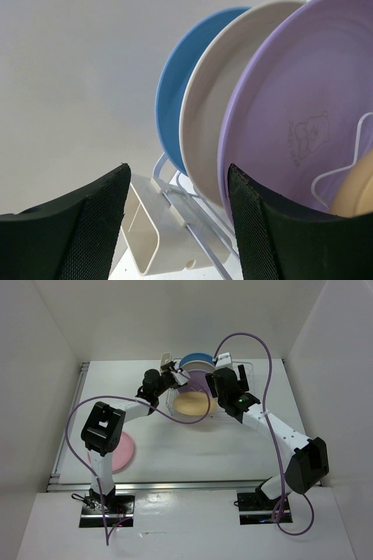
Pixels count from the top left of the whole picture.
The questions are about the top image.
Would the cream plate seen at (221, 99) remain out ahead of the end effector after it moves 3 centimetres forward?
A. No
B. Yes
B
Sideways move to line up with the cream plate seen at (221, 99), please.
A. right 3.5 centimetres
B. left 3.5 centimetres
A
